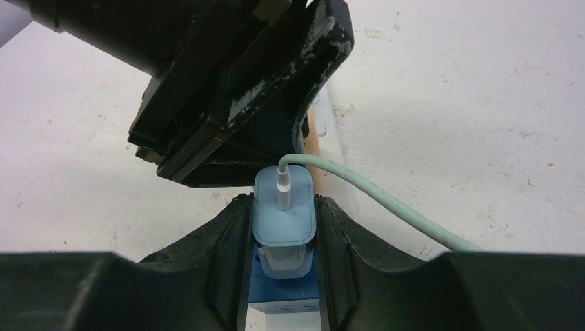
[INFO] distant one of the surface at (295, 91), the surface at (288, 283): the surface at (288, 283)
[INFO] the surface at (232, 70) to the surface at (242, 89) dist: 0.7cm
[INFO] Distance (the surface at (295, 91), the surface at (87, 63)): 47.5cm
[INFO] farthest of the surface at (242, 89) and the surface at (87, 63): the surface at (87, 63)
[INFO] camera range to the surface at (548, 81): 32.0cm
